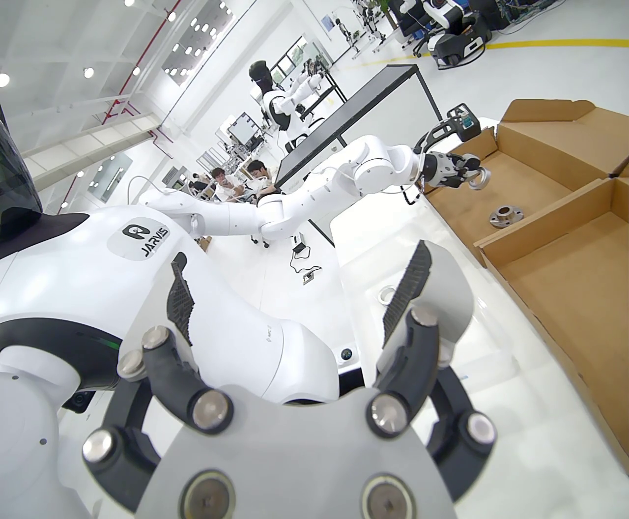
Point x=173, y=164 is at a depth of 571.4 cm.
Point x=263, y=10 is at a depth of 401.3 cm.
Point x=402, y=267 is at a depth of 55.7 cm.
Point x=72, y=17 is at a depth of 270.2 cm.
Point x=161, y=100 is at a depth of 515.8 cm.
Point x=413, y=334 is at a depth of 7.1 cm.
